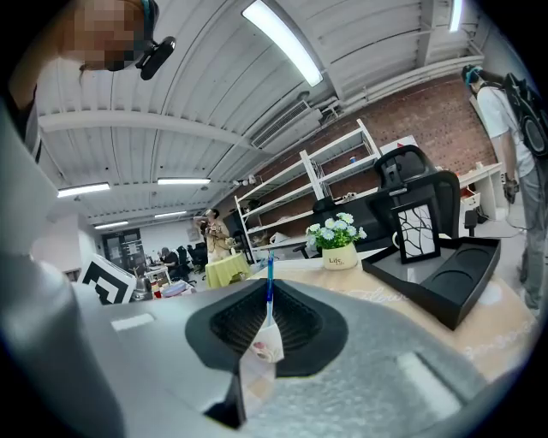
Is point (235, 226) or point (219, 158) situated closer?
point (219, 158)

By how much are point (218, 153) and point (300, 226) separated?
95.30 inches

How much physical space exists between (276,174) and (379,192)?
8.836ft

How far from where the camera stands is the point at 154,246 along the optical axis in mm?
3875

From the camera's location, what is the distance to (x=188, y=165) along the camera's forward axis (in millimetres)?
2573

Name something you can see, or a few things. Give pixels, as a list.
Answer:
- brick wall (412, 121)

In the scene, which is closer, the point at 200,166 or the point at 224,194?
the point at 200,166

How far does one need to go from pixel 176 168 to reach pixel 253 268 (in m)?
2.82

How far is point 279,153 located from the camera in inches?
110.26

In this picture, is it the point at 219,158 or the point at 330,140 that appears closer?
the point at 330,140

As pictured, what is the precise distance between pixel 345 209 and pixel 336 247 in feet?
4.01

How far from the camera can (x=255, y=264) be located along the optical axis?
2.75 meters

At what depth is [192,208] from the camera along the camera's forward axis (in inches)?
182.88

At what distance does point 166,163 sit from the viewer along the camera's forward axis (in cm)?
217.0

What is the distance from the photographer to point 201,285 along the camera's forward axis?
2987 mm

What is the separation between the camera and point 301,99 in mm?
1402

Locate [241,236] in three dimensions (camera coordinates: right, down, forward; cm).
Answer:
(-81.6, 52.4, 342.1)

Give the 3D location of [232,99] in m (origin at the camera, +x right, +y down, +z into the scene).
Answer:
(-0.576, -1.713, 1.454)
